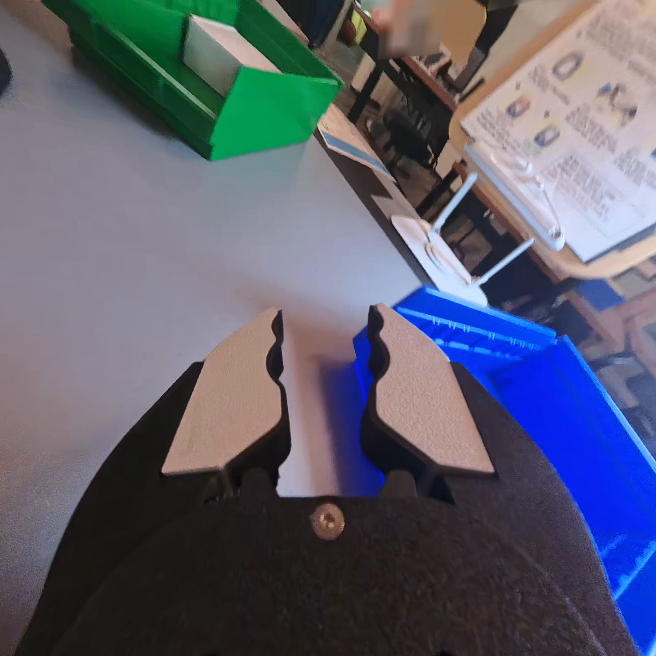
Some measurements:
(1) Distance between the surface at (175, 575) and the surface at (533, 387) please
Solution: 0.438 m
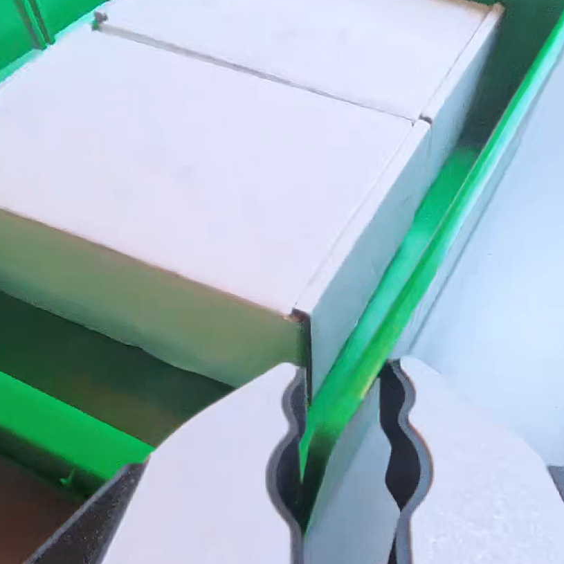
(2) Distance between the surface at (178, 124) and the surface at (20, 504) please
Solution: 0.145 m
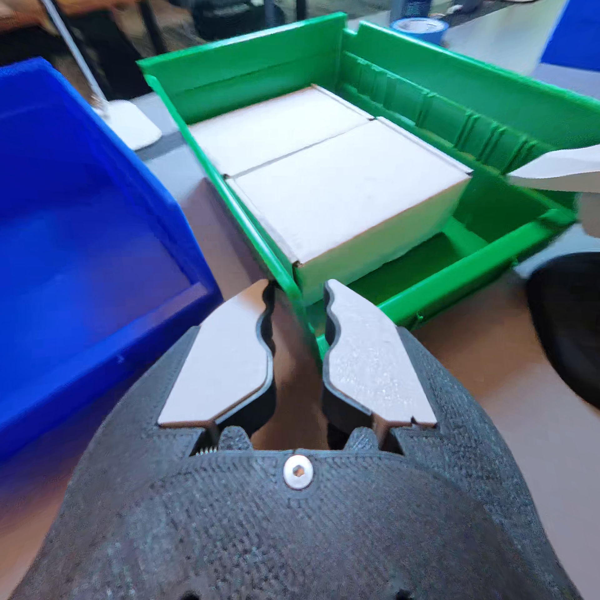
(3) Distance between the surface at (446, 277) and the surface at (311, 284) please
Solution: 0.081 m
